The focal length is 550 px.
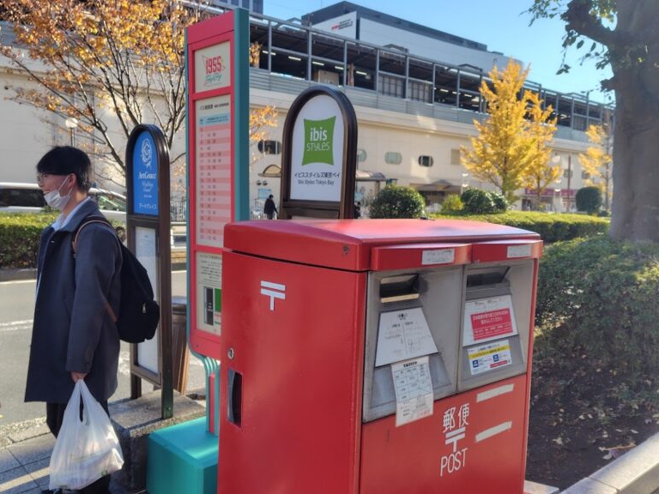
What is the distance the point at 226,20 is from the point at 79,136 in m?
16.8

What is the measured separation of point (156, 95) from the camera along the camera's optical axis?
52.6 feet

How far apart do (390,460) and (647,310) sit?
3.27m

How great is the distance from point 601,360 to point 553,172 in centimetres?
3148

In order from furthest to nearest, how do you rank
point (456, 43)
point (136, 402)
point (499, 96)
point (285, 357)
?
1. point (456, 43)
2. point (499, 96)
3. point (136, 402)
4. point (285, 357)

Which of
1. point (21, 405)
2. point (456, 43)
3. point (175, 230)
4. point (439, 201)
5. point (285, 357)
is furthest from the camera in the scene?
point (456, 43)

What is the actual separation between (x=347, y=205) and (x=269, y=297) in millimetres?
890

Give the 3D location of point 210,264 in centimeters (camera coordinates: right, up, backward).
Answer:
(-65, -10, -302)

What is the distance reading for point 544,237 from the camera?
1926 centimetres

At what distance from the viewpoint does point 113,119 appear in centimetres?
2289

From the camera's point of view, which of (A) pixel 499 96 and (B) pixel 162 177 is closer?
(B) pixel 162 177

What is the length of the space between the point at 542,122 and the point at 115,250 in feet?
109

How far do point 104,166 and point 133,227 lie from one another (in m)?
17.8

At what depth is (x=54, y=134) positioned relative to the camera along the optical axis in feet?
71.7

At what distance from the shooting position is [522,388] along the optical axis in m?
2.28

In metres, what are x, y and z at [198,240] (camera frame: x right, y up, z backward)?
(-0.74, 0.04, -3.09)

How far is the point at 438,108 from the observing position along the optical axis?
123 ft

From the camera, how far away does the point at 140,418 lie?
3017 millimetres

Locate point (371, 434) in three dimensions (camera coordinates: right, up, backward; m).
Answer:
(0.13, -0.58, -1.70)

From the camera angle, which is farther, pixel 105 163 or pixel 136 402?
pixel 105 163

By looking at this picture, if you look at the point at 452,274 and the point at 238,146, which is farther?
the point at 238,146

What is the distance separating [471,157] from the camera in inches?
1194

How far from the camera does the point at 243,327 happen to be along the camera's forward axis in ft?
6.69
